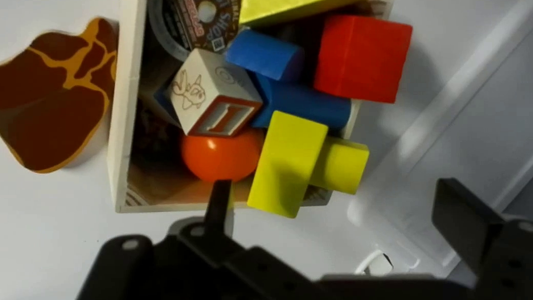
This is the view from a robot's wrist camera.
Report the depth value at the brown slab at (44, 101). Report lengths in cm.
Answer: about 19.7 cm
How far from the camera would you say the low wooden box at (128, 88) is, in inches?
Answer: about 6.4 in
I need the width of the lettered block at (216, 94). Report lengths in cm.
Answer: about 4.1 cm
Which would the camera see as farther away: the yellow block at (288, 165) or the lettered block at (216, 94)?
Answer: the yellow block
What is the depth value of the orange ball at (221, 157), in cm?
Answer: about 20.3 cm
